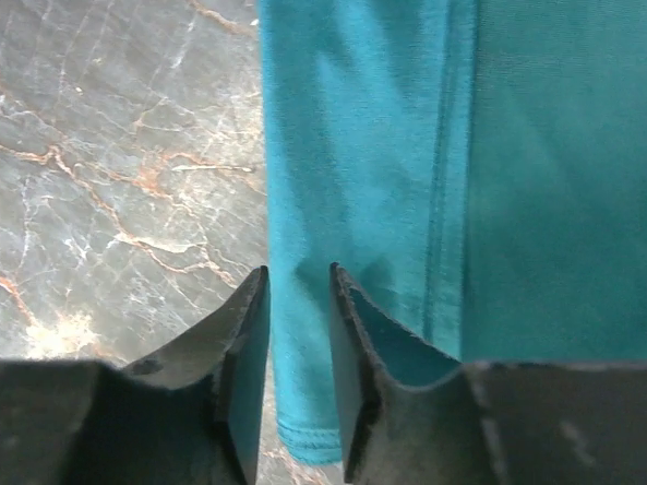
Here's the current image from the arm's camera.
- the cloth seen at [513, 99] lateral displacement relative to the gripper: Right: 7.4 cm.
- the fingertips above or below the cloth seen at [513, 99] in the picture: Below.
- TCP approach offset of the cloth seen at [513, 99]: 5.5 cm.
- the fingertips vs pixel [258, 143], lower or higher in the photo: Lower.
